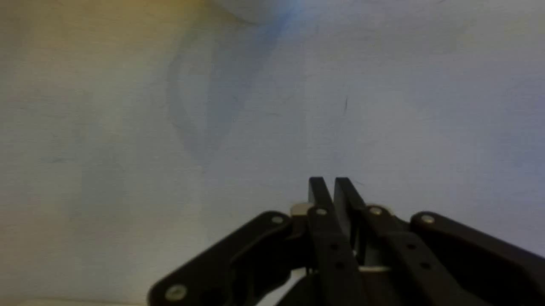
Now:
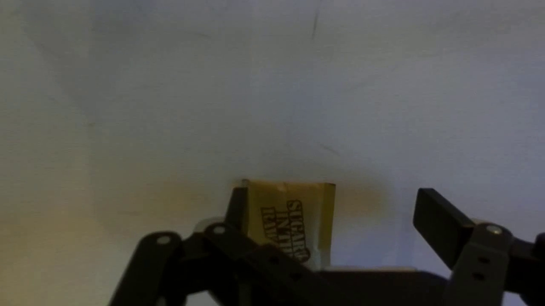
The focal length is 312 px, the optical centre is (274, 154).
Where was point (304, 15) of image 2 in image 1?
[340, 99]
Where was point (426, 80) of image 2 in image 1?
[422, 135]
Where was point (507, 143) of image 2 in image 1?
[482, 174]
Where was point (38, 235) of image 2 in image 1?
[165, 246]
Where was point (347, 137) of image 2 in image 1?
[372, 174]
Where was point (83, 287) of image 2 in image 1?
hidden
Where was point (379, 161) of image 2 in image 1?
[395, 189]
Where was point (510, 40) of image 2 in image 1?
[475, 108]
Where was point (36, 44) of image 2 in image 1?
[173, 123]
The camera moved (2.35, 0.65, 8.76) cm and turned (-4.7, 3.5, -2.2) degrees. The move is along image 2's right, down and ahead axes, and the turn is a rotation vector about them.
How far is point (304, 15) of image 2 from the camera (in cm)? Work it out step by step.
Same point in image 1: (340, 99)
Lens distortion: small
With the camera's turn undone = (340, 99) rotated by (4.7, -3.5, 2.2) degrees = (324, 75)
Shift in y = 75 − 15 = 60 px
Pixels from centre = 75 − 154 = -79 px
Depth = (focal length × move down − pixels from centre × move ahead) ÷ shift = (312 × 0.65 − (-79) × 8.76) ÷ 60 = (202.8 − (-692.04)) ÷ 60 = 894.84 ÷ 60 = 14.9 cm
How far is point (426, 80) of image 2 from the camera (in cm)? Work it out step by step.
Same point in image 1: (422, 135)
Lens distortion: small
With the camera's turn undone = (422, 135) rotated by (4.7, -3.5, 2.2) degrees = (401, 115)
Shift in y = 115 − 80 = 35 px
Pixels from centre = 115 − 154 = -39 px
Depth = (focal length × move down − pixels from centre × move ahead) ÷ shift = (312 × 0.65 − (-39) × 8.76) ÷ 35 = (202.8 − (-341.64)) ÷ 35 = 544.44 ÷ 35 = 15.6 cm
